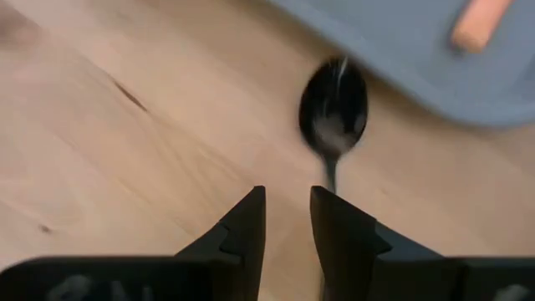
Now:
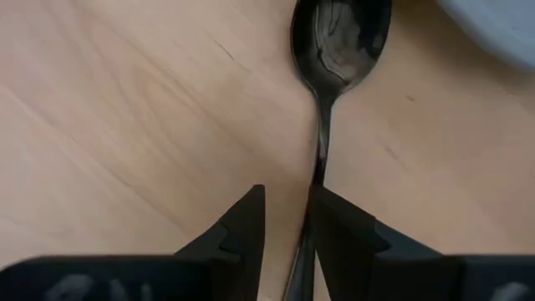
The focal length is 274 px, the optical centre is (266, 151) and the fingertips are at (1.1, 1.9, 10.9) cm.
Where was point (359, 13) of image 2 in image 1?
[346, 101]
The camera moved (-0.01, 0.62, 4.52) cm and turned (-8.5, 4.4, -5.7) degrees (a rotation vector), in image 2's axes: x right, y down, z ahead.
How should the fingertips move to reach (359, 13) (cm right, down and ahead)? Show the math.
In image 1: (346, 101)
Lens distortion: small
With the camera's turn undone = (346, 101) rotated by (8.5, -4.4, 5.7) degrees = (333, 66)
Shift in y = 66 - 13 = 53 px
Pixels from centre = 66 - 151 = -85 px
Depth = (focal length × move down - pixels from centre × move ahead) / shift = (274 × 0.62 - (-85) × 4.52) / 53 = (169.88 - (-384.2)) / 53 = 554.08 / 53 = 10.5 cm
Right of the camera = (x - centre x) × depth / focal length = (359 - 266) × 10.5 / 274 = 3.6 cm
Down from the camera = (y - centre y) × depth / focal length = (13 - 151) × 10.5 / 274 = -5.3 cm
Offset = (right, down, depth) - fingertips = (3.6, -5.3, 10.5) - (1.1, 1.9, 10.9) = (2.5, -7.2, -0.4) cm
Would closing now pinch that exact spot? no
